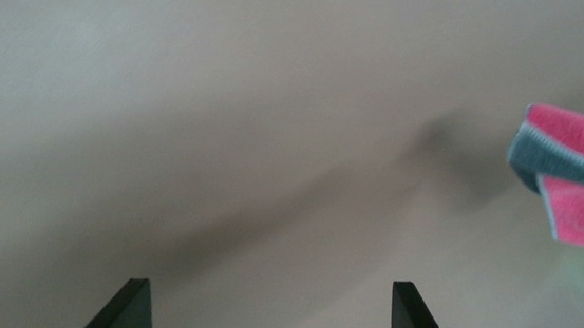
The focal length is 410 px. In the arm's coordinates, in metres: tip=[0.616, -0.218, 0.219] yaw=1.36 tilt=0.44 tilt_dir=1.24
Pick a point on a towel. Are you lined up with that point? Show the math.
Towel: at (573, 157)
Going straight down, the gripper lands at: (181, 175)
Gap right in the image ≈ 0.239 m
Gap up in the image ≈ 0.026 m
Image right, in the arm's axes = (cos(yaw), sin(yaw)) = (cos(1.36), sin(1.36)) = (0.209, 0.978)
Image up, in the arm's axes = (-sin(yaw), cos(yaw)) = (-0.978, 0.209)
Move = gap right · image right + gap up · image up = 0.239 · (0.209, 0.978) + 0.026 · (-0.978, 0.209) = (0.025, 0.239) m
New position = tip + move = (0.616, -0.218) + (0.025, 0.239) = (0.641, 0.021) m
Length of the move = √(0.025² + 0.239²) = 0.240 m
Lined up (within 0.02 m)? 0.240 ≥ 0.02, so no
